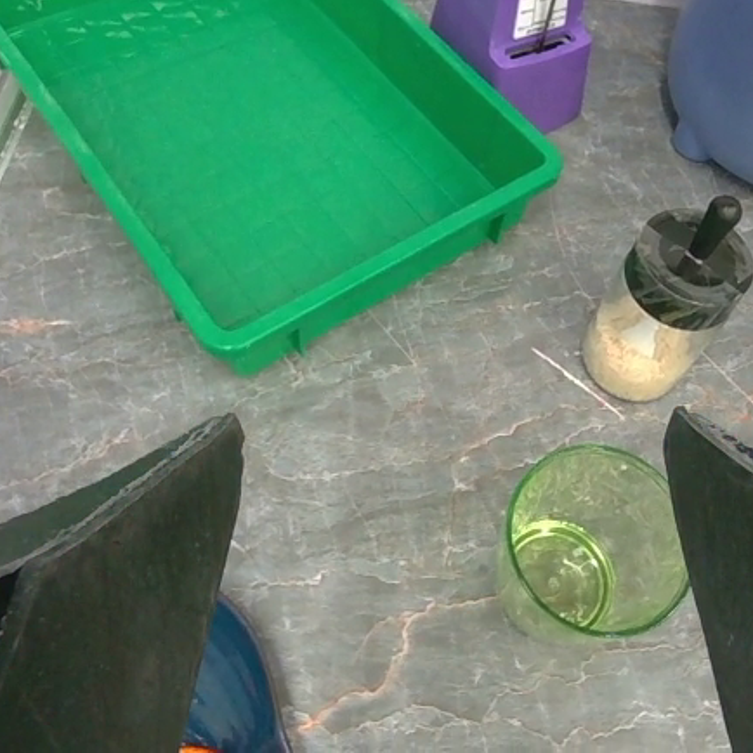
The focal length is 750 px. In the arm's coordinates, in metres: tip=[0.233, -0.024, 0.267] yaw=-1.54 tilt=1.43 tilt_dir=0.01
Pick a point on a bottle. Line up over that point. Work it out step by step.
Bottle: at (665, 309)
Going straight down, the gripper lands at: (390, 653)
Gap right in the picture ~ 0.127 m
Gap up in the picture ~ 0.148 m
Picture right, in the arm's axes = (cos(yaw), sin(yaw)) = (cos(-1.54), sin(-1.54)) = (0.031, -1.000)
Picture up, in the arm's axes = (-sin(yaw), cos(yaw)) = (1.000, 0.031)
Move = gap right * picture right + gap up * picture up = 0.127 * (0.031, -1.000) + 0.148 * (1.000, 0.031) = (0.152, -0.122) m
Target = tip + move = (0.233, -0.024) + (0.152, -0.122) = (0.385, -0.146) m
Length of the move = sqrt(0.152**2 + (-0.122)**2) = 0.195 m
Lined up already (within 0.02 m)? 0.195 >= 0.02, so no
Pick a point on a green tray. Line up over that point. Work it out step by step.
Green tray: at (307, 158)
Going straight down, the gripper lands at: (390, 653)
Gap right in the picture ~ -0.072 m
Gap up in the picture ~ 0.316 m
Picture right, in the arm's axes = (cos(yaw), sin(yaw)) = (cos(-1.54), sin(-1.54)) = (0.031, -1.000)
Picture up, in the arm's axes = (-sin(yaw), cos(yaw)) = (1.000, 0.031)
Move = gap right * picture right + gap up * picture up = -0.072 * (0.031, -1.000) + 0.316 * (1.000, 0.031) = (0.314, 0.082) m
Target = tip + move = (0.233, -0.024) + (0.314, 0.082) = (0.547, 0.058) m
Length of the move = sqrt(0.314**2 + 0.082**2) = 0.325 m
Lined up already (within 0.02 m)? 0.325 >= 0.02, so no
